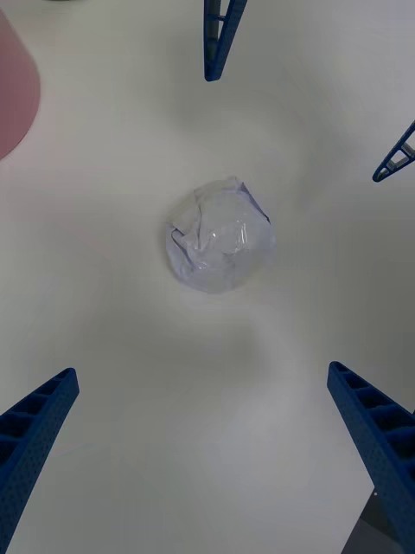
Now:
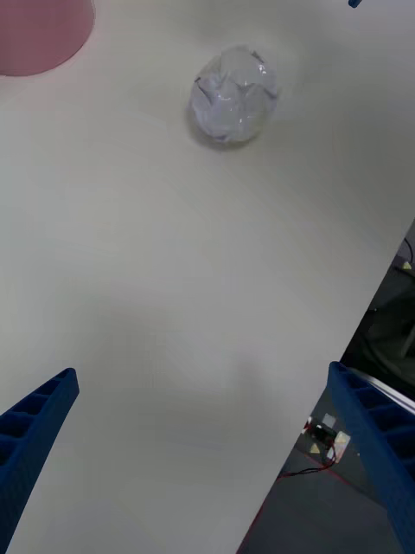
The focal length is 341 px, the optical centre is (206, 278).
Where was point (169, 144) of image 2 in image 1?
[140, 278]
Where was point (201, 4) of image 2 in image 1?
[178, 71]
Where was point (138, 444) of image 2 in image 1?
out of view
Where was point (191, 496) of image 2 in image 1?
out of view
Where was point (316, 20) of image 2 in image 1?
[323, 99]
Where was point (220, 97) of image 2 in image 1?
[201, 265]
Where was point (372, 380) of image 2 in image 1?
hidden
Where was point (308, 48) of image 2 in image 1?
[312, 140]
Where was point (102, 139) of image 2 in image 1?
[57, 269]
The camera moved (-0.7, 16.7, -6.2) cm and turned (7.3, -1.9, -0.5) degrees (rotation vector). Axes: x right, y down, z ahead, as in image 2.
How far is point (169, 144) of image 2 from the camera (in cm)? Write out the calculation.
Same point in image 1: (140, 278)
Lens distortion: small
With the camera's turn undone = (140, 278) rotated by (-7.3, 1.9, 0.5) degrees = (151, 321)
Parallax in y = 321 - 144 = 177 px
Pixels from centre = 321 - 278 = 43 px
Depth = (focal length * move down - pixels from centre * move ahead) / parallax = (341 * 16.7 - 43 * (-6.2)) / 177 = (5694.7 - (-266.6)) / 177 = 5961.3 / 177 = 33.7 cm
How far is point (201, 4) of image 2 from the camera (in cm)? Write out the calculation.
Same point in image 1: (178, 71)
Lens distortion: small
With the camera's turn undone = (178, 71) rotated by (-7.3, 1.9, 0.5) degrees = (192, 127)
Parallax in y = 127 - 4 = 123 px
Pixels from centre = 127 - 278 = -151 px
Depth = (focal length * move down - pixels from centre * move ahead) / parallax = (341 * 16.7 - (-151) * (-6.2)) / 123 = (5694.7 - 936.2) / 123 = 4758.5 / 123 = 38.7 cm
